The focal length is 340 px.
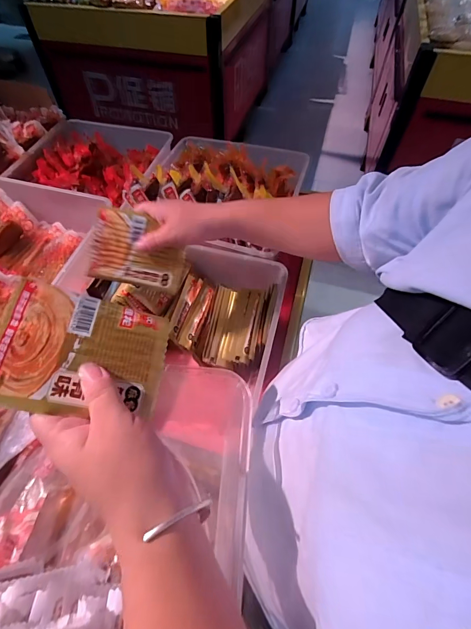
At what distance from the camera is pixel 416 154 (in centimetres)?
125.3

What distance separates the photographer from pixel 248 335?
0.52 metres

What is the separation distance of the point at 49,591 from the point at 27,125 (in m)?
0.82

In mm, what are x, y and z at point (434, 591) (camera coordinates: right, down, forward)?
(76, 103, 157)

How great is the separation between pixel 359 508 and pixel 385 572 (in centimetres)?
2.6

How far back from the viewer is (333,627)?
0.611ft

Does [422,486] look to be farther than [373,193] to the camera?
No

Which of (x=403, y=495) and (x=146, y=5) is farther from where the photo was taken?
(x=146, y=5)

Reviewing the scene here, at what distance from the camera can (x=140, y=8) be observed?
4.169 ft

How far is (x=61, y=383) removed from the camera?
0.23 metres

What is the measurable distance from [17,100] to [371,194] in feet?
3.01

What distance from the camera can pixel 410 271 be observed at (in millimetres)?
221

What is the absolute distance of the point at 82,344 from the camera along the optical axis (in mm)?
240

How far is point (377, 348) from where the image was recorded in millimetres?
222

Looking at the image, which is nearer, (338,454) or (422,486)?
(422,486)

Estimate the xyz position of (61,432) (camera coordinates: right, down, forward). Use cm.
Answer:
(-10.4, 6.6, 21.1)

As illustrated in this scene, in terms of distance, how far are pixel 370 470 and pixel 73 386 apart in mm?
184

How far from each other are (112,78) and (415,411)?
2.03 metres

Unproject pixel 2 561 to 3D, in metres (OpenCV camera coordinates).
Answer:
(-0.230, 0.234, 0.368)

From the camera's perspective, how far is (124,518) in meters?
0.20

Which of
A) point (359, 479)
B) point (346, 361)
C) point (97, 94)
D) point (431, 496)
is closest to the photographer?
point (431, 496)

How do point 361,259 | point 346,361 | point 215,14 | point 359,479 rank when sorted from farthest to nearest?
point 215,14, point 361,259, point 346,361, point 359,479
